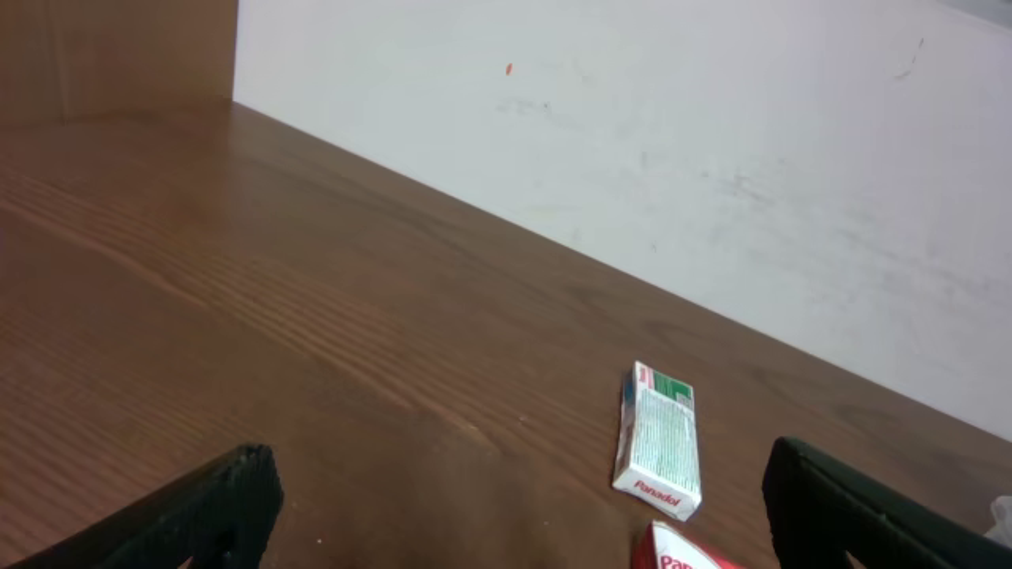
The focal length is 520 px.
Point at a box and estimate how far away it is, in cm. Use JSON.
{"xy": [658, 455], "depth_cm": 32.4}
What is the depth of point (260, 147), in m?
0.590
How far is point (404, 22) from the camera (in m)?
0.581
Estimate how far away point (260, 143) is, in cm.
60.2
